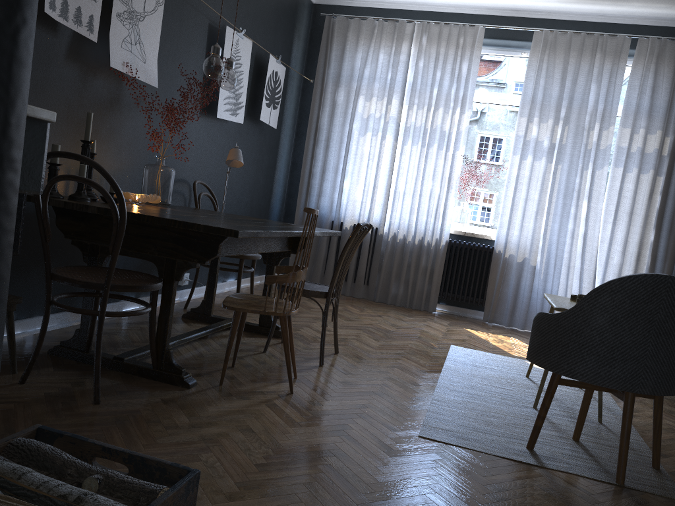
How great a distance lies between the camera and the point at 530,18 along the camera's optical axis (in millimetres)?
5582

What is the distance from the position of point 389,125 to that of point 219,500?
473 cm

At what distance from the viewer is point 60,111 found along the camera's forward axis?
296 centimetres

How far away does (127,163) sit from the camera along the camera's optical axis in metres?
3.55

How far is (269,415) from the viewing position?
236 cm

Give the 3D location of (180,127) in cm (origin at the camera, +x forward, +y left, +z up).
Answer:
(352, 95, 81)

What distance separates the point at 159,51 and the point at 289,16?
224cm

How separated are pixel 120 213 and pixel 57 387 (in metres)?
0.76

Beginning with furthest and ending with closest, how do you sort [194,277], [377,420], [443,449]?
[194,277] > [377,420] > [443,449]

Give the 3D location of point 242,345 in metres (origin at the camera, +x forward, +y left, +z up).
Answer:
(3.39, 0.55, -0.48)

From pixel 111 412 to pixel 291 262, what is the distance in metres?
4.01

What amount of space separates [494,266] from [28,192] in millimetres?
4921

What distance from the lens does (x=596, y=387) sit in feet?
7.89

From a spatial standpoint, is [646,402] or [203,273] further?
[203,273]

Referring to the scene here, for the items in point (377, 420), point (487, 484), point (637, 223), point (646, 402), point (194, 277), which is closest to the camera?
point (487, 484)

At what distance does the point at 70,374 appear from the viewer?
248cm

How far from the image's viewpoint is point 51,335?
119 inches

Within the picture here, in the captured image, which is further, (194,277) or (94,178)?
(194,277)

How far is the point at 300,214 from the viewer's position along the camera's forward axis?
19.9 ft

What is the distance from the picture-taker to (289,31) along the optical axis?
561 centimetres

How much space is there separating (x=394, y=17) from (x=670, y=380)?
477cm

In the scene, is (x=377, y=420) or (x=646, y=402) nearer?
(x=377, y=420)

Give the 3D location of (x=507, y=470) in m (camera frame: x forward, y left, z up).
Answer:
(2.18, -0.63, -0.78)
